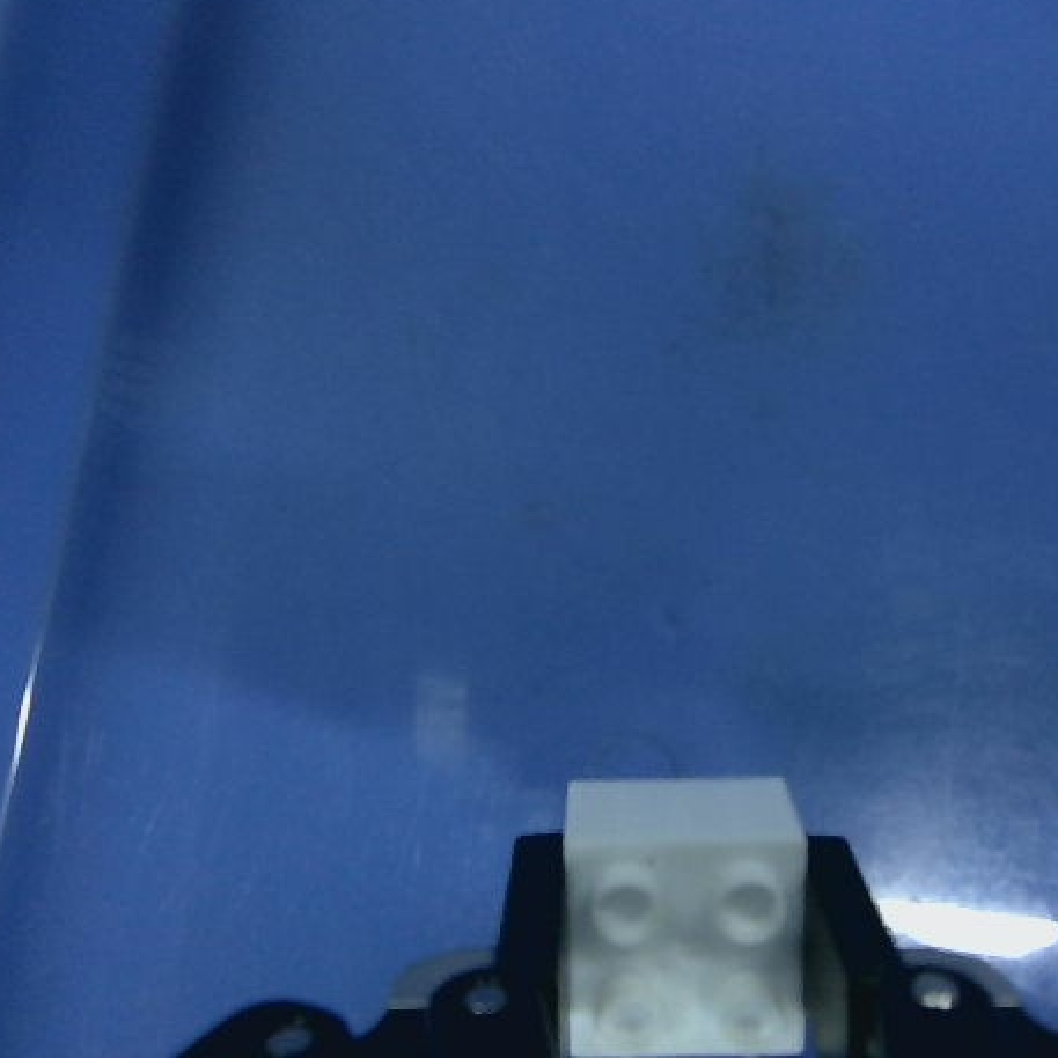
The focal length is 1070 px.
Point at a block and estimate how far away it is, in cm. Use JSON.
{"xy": [686, 871], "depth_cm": 13.4}
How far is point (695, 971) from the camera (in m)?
0.136
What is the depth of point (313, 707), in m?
0.188
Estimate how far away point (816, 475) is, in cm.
18.5
